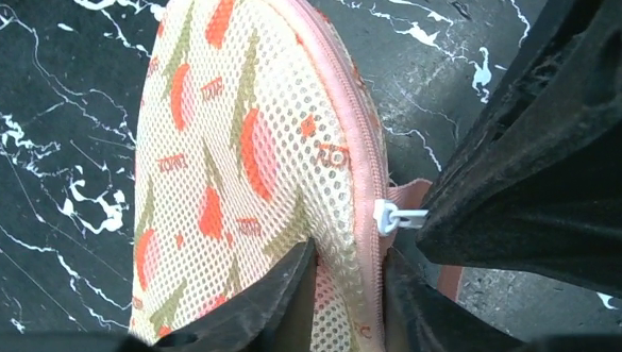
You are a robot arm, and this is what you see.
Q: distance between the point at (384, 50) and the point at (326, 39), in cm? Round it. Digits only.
13
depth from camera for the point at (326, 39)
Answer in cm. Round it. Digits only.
13
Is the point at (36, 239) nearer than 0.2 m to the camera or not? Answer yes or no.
No.
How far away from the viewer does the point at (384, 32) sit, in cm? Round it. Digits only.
25
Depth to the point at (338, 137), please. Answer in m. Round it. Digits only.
0.13
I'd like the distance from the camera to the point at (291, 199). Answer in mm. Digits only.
141
